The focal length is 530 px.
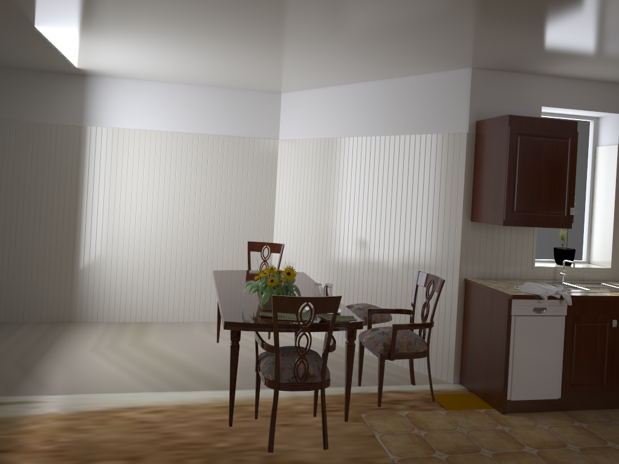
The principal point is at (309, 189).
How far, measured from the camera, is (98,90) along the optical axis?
209 inches

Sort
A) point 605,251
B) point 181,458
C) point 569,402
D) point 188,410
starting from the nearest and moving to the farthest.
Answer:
1. point 181,458
2. point 188,410
3. point 569,402
4. point 605,251

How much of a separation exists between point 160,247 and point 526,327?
3529mm

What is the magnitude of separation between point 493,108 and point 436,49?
2.76ft

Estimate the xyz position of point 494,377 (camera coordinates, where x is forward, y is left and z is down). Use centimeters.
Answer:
(368, -128, 130)

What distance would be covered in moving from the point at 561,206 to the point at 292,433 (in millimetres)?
2392

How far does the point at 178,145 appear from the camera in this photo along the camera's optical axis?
5.48 meters

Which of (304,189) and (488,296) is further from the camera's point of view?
(304,189)

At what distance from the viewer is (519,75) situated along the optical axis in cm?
422

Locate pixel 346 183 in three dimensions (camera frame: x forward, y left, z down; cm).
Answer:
(500, -34, -6)

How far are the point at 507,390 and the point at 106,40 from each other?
3.73 metres

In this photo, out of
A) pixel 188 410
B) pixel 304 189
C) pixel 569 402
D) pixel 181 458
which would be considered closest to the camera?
pixel 181 458

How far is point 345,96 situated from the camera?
5.06 metres

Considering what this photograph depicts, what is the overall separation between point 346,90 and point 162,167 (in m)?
2.01

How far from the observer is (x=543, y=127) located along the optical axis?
3777mm

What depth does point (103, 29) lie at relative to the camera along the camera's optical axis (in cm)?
361

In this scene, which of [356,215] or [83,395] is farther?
[356,215]

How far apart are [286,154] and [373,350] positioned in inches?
112

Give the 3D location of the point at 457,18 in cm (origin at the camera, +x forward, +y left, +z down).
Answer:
(300, -83, -96)

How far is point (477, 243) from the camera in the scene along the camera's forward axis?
4.16 m

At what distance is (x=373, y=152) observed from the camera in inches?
188

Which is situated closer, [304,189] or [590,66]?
[590,66]

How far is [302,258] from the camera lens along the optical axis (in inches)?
212
